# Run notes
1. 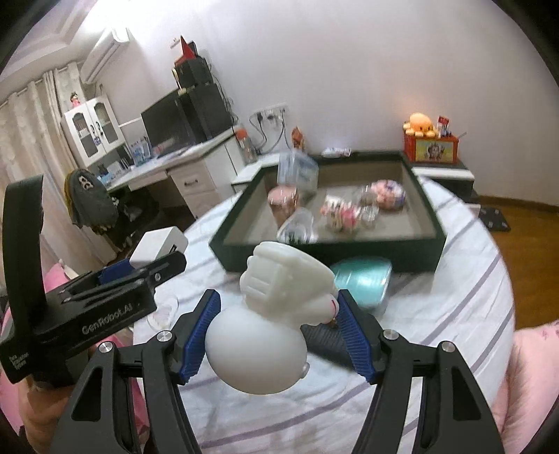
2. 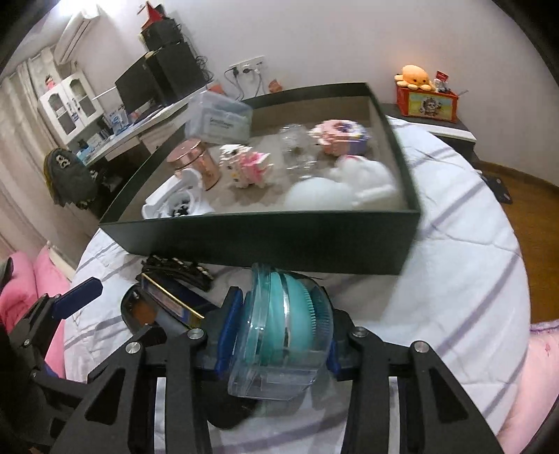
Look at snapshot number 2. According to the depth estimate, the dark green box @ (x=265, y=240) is 0.118 m from the camera.
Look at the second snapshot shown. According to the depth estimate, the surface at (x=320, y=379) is 0.094 m from the camera.
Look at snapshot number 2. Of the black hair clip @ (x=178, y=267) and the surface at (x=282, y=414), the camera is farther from the black hair clip @ (x=178, y=267).
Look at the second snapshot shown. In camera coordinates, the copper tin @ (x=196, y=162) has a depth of 0.207 m.
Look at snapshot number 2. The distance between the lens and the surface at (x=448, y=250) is 0.111 m.
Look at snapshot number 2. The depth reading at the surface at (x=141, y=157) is 1.867 m.
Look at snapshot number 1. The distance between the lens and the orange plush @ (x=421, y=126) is 0.846 m.
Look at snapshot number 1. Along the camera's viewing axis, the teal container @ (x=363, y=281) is 0.190 m out.
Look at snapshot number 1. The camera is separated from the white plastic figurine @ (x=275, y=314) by 0.083 m.
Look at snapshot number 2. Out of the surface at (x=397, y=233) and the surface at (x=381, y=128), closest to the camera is the surface at (x=397, y=233).
